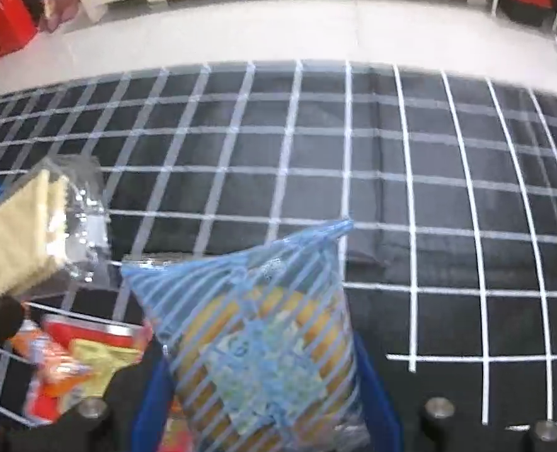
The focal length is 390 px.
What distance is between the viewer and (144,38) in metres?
1.31

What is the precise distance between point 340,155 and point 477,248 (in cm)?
13.4

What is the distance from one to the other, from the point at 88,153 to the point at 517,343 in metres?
0.41

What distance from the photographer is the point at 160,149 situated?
34.2 centimetres

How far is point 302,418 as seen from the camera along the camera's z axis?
0.309 ft

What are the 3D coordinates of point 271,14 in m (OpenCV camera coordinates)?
(-0.021, -0.781, 1.275)

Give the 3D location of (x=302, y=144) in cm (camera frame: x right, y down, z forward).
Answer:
(2.1, -7.0, 32.5)

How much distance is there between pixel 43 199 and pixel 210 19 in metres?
1.44

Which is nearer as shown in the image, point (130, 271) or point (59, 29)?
point (130, 271)

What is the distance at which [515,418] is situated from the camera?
192mm

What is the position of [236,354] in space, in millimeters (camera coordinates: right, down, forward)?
(-11, 34, 98)

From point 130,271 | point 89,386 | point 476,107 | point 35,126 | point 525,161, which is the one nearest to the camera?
point 130,271

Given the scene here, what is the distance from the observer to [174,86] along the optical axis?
1.284 ft

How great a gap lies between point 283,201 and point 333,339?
0.20 meters

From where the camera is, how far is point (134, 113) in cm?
37.7

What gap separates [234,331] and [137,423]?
38 mm

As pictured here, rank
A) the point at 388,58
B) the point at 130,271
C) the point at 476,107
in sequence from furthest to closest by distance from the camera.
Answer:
1. the point at 388,58
2. the point at 476,107
3. the point at 130,271

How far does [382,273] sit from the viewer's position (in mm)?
257

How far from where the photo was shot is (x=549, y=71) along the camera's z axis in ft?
3.34

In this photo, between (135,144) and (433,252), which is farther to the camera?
(135,144)

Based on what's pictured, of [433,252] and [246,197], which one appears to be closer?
[433,252]

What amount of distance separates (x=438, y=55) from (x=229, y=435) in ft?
4.16

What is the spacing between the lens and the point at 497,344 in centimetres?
21.9
